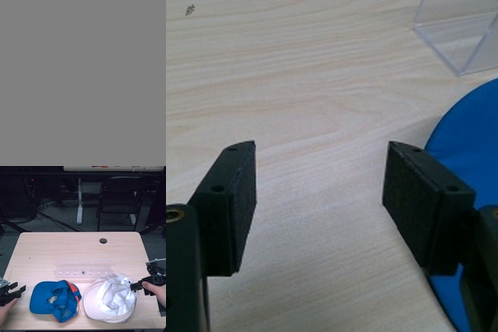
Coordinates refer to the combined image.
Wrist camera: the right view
The surface at (434, 314) appears at a camera distance of 13.4 centimeters.
The surface at (295, 141) and the surface at (223, 295) sit about 8.9 centimeters from each other.
The surface at (295, 141) appears at a camera distance of 17.4 centimeters.
From the lens, the surface at (242, 223) is about 8.5 centimeters away.
